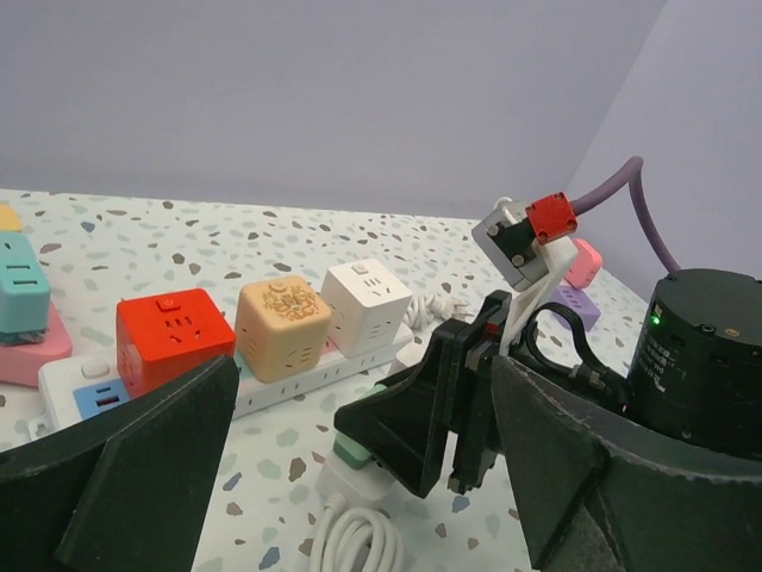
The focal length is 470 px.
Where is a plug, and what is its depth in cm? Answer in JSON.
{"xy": [369, 300], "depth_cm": 38.6}
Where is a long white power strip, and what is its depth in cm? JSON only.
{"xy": [80, 386], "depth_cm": 30.6}
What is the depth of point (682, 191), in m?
0.765
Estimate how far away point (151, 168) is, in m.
0.588
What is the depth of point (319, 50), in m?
0.586
